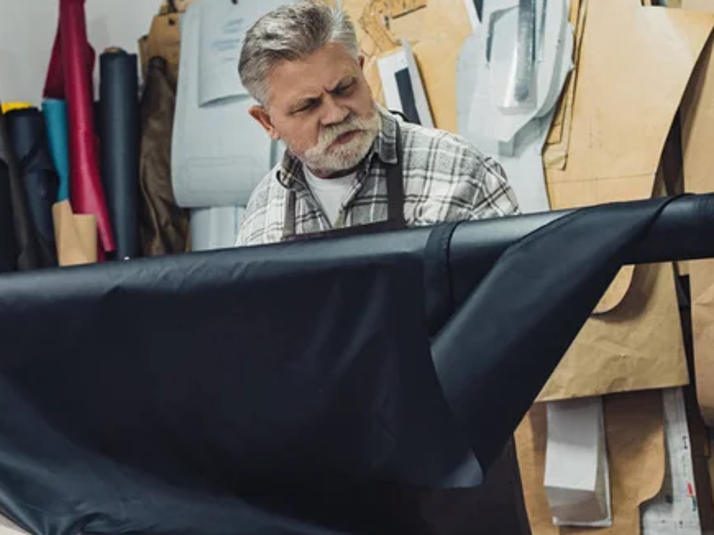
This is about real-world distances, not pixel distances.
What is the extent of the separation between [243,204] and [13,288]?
1.52 metres

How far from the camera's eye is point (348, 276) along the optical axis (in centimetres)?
89

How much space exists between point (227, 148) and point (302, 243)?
1.69m

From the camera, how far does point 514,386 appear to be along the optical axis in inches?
30.6

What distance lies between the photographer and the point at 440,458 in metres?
0.86

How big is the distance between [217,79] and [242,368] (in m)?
1.76

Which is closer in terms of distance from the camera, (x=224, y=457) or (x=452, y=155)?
(x=224, y=457)

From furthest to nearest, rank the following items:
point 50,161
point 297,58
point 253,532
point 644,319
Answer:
point 50,161, point 644,319, point 297,58, point 253,532

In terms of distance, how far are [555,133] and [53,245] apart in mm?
1426

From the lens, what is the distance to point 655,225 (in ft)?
2.41

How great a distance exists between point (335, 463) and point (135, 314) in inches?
11.0

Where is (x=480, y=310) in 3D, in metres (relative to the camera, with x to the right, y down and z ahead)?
(0.10, 0.04, 0.79)

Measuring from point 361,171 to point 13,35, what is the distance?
176cm

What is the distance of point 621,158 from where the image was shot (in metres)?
2.11

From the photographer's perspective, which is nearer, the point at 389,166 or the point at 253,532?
the point at 253,532

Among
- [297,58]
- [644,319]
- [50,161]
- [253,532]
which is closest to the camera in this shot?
[253,532]

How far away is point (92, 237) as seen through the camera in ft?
8.57

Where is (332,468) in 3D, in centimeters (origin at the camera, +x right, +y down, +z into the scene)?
(-3, 21, 95)

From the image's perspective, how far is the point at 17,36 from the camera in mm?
2906

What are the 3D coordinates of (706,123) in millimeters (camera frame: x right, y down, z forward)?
(777, -319, 2083)

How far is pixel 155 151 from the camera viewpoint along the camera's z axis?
2.74 meters

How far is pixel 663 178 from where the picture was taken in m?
2.16
